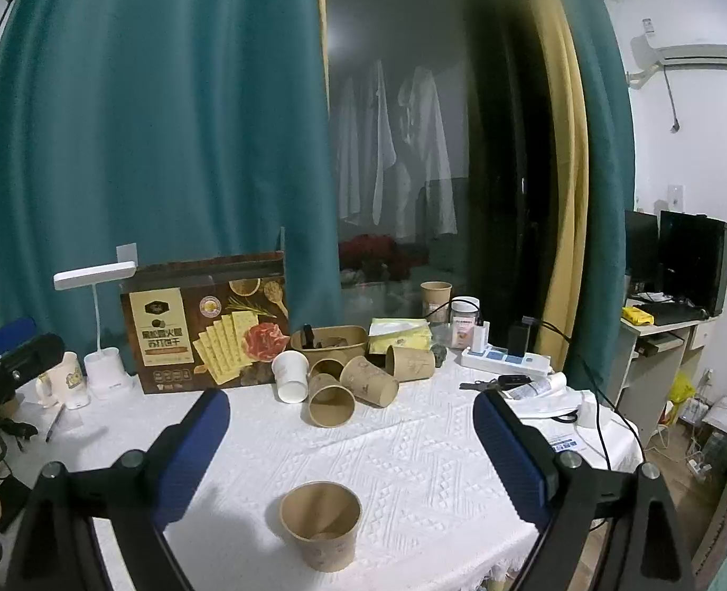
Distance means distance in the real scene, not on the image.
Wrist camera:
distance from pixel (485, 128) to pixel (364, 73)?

538 millimetres

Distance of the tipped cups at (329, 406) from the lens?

509 millimetres

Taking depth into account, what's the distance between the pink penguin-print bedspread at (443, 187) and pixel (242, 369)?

There isn't a pink penguin-print bedspread in this view.

